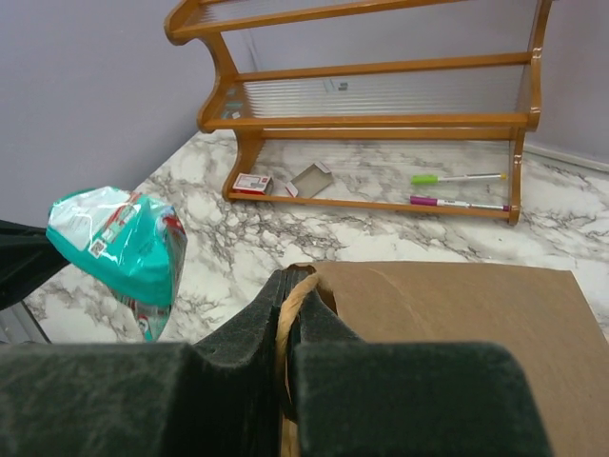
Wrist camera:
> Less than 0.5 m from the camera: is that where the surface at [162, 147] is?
Nope.
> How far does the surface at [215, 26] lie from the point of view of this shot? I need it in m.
0.508 m.
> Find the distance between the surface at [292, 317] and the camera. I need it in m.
0.095 m.
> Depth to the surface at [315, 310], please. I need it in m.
0.099 m.
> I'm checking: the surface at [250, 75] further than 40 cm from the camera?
Yep.
